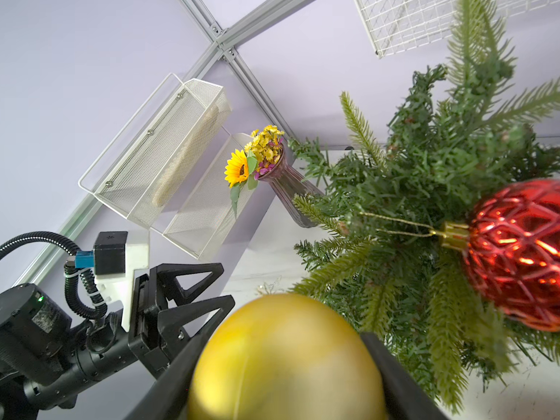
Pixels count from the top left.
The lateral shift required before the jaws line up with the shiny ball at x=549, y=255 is 9cm to the right.
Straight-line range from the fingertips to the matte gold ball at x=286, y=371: 3cm.
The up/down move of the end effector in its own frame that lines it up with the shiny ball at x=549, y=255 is 4cm up.
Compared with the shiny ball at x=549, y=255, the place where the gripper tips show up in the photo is lower.
